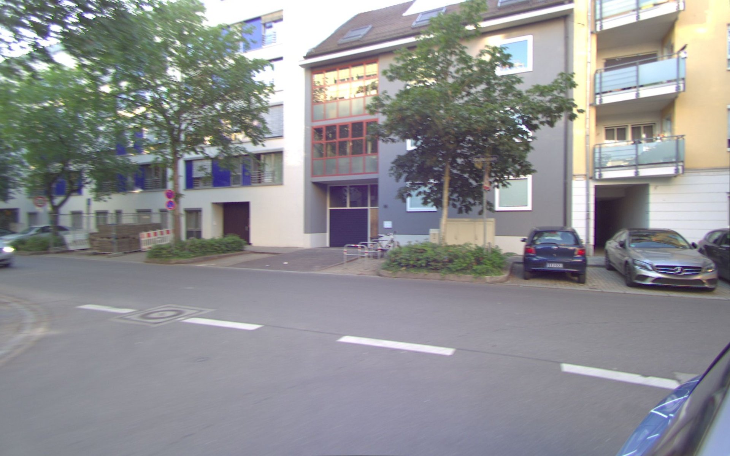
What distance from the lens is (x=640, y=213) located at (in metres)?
16.3

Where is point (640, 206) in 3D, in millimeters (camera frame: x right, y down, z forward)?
(12122, -715, 16303)

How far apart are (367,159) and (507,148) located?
29.7ft

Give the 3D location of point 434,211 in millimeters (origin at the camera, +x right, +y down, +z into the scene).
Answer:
(3504, -572, 17940)

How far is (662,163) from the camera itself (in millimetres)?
13694

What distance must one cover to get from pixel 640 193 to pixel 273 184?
1803cm

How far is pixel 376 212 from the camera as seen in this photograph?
840 inches

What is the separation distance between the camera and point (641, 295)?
8410 mm

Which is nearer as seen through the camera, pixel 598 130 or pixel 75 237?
pixel 598 130

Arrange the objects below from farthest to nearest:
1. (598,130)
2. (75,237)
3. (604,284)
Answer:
(75,237)
(598,130)
(604,284)

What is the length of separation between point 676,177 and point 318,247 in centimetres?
1552

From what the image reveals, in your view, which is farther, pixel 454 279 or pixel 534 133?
pixel 534 133

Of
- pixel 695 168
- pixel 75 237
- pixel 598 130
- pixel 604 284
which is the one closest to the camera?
pixel 604 284

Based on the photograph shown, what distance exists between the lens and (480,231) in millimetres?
13940

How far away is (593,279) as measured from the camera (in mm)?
10693

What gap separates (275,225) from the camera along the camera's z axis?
21818 mm

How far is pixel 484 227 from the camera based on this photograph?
13.9 metres

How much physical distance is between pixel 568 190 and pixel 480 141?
255 inches

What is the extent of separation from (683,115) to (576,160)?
3.74 meters

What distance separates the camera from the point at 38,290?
8.87 m

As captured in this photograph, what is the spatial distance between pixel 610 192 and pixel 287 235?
55.2 feet

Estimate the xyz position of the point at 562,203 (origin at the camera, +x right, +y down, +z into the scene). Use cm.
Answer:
(840, -81, 1567)
